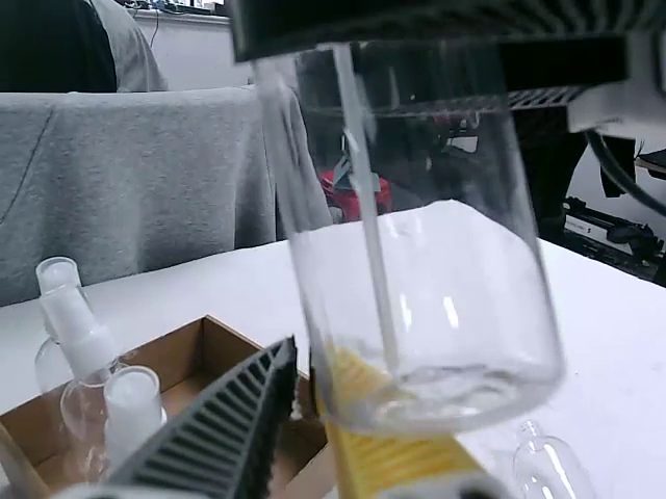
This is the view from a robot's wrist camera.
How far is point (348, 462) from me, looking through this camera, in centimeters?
9.1cm
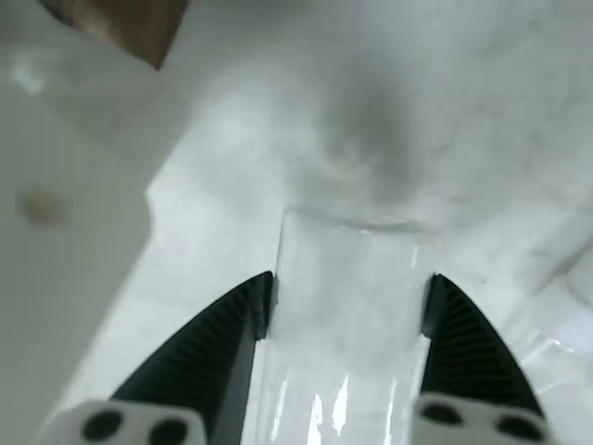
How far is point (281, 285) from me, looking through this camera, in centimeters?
14.7cm
